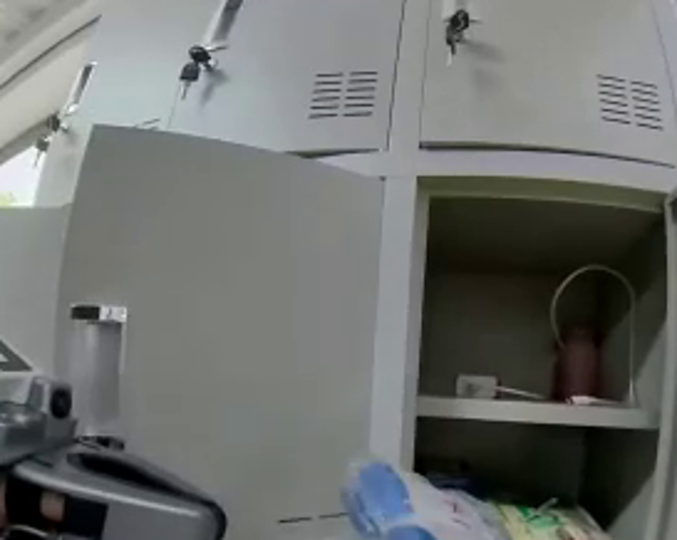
The camera sees point column 417, row 355 at a depth of 34 cm.
As the crow flies, point column 164, row 362 to point column 147, row 229 is 9 cm.
Along the optical axis, point column 584, row 303 is offset behind point column 194, row 164 by 32 cm.
From the viewpoint of this photo, point column 147, row 229 is 27 cm away.
The distance between the lens and point column 164, row 362 is 26 cm.
From the camera's viewpoint, the closer of point column 529, row 325 and point column 174, row 115 is point column 174, row 115.
